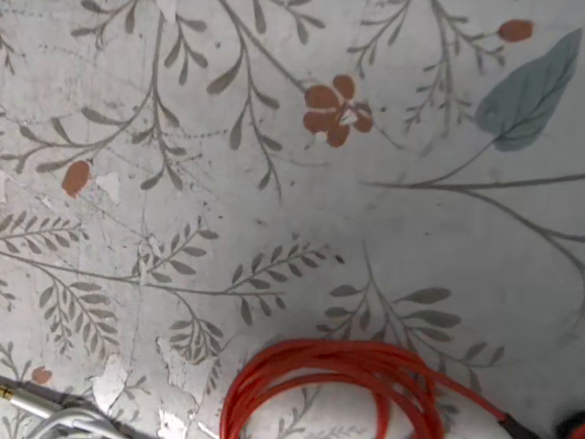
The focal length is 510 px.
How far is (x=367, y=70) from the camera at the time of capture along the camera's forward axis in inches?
6.08

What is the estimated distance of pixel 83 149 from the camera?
0.154m

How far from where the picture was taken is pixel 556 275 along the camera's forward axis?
0.154 m

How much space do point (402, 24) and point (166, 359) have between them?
11.4cm

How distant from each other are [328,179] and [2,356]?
118 mm

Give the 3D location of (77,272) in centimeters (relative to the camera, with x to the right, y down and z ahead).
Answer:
(-6.9, 1.6, 15.4)

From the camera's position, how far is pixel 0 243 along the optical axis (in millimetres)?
154

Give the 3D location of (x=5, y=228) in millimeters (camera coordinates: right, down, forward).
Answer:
(-94, 3, 154)

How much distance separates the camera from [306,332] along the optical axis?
15.4 centimetres

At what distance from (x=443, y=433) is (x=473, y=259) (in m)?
0.046

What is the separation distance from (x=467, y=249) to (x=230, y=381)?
0.078 meters

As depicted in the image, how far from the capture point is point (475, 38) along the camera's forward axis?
154 mm

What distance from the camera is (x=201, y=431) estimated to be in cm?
15.3

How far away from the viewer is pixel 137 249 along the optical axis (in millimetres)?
154

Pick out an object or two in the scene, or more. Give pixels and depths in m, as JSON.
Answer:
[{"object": "red coil", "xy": [333, 431], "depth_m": 0.153}]
